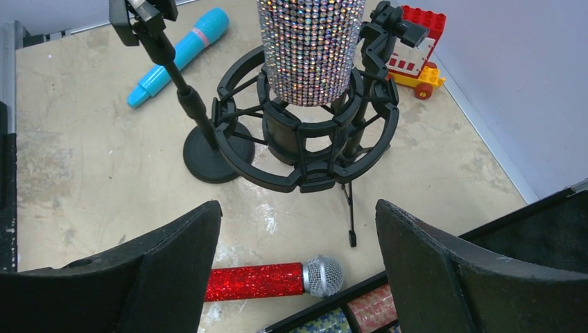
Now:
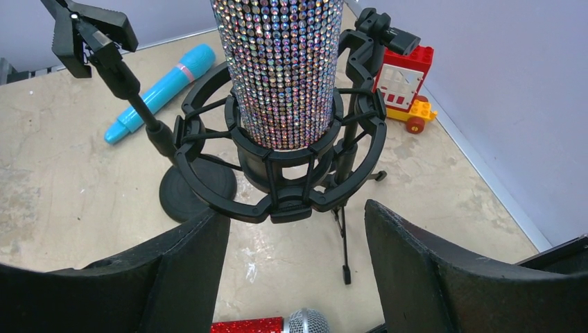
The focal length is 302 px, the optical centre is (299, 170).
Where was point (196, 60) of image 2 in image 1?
[211, 24]
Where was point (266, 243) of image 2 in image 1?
[284, 200]
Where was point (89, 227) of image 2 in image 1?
[120, 185]
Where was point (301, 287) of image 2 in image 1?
[316, 238]
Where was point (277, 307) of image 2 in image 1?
[294, 255]
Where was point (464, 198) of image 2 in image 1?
[466, 160]
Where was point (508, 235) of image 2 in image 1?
[504, 194]
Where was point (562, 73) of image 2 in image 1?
[568, 42]
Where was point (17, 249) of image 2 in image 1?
[58, 204]
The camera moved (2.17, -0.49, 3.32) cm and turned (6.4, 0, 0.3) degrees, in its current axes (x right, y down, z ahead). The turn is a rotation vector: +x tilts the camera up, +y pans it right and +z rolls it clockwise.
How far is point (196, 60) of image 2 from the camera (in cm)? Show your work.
Same point in image 1: (211, 24)
Lens distortion: small
Corrected for the turn = (211, 24) rotated by (-6.4, 0, -0.3) degrees = (214, 64)
Parallax in x = 214 − 196 = 18 px
Pixels from centre = 214 − 299 = -85 px
Depth = (focal length × move right − pixels from centre × move ahead) / parallax = (302 × 2.17 − (-85) × 3.32) / 18 = (655.34 − (-282.2)) / 18 = 937.54 / 18 = 52.1 cm
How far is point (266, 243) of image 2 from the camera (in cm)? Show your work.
Same point in image 1: (284, 200)
Lens distortion: small
Corrected for the turn = (284, 200) rotated by (-6.4, 0, -0.3) degrees = (284, 235)
Parallax in x = 284 − 266 = 18 px
Pixels from centre = 284 − 299 = -15 px
Depth = (focal length × move right − pixels from centre × move ahead) / parallax = (302 × 2.17 − (-15) × 3.32) / 18 = (655.34 − (-49.8)) / 18 = 705.14 / 18 = 39.2 cm
